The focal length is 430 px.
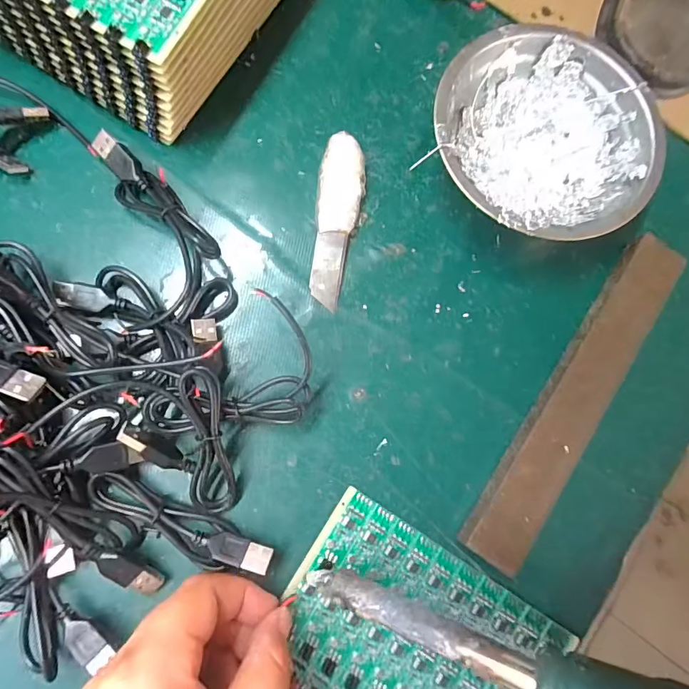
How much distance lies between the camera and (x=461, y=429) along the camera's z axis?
0.244 metres

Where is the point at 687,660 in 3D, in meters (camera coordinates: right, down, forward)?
(0.710, 0.654, 0.888)

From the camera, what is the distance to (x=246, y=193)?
0.256 m

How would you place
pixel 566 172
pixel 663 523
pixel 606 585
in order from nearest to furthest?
pixel 606 585, pixel 566 172, pixel 663 523

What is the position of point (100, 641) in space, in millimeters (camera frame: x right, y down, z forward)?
(-114, 138, 200)

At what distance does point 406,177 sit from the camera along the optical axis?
26.5cm

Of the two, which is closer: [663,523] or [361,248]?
[361,248]

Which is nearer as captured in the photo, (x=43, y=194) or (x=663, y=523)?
(x=43, y=194)

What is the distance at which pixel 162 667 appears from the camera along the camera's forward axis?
151mm

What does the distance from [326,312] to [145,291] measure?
97 millimetres

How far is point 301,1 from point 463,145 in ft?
0.465

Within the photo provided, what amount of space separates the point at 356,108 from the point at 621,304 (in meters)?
0.198

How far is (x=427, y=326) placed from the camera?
251mm

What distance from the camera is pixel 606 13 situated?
284 mm

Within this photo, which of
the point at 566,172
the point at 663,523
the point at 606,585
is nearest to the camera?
the point at 606,585

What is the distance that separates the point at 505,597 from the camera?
0.746 ft

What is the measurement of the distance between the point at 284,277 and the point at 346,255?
0.038 meters

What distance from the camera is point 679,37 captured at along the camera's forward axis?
27.7 cm

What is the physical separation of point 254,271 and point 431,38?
0.194 metres

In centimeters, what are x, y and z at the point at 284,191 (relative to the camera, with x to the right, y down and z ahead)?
(-3.6, -9.2, 25.7)

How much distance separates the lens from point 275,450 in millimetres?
234

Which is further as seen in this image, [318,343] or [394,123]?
[394,123]

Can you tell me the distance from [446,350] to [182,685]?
0.192m
